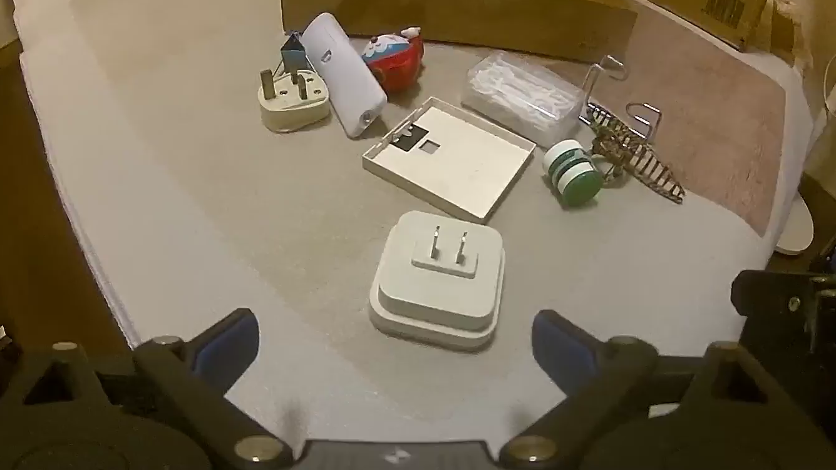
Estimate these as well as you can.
Query: A point one quarter of the way from the red Doraemon toy toward the green-and-white spool lies on which side of the red Doraemon toy, left or right?
(1) right
(2) left
Result: (1) right
Query: After a horizontal flip of the picture, would the green-and-white spool sit further to the left or right than the red Doraemon toy?
(1) right
(2) left
Result: (2) left
Query: Sharing only one half of the picture, right or left, which half would mostly show the white two-pin plug adapter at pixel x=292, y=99?
(1) right
(2) left
Result: (2) left
Query: If you crop this photo from the top edge downward, is the red Doraemon toy the last of the two to be cut away, compared with the green-and-white spool?
(1) yes
(2) no
Result: (2) no
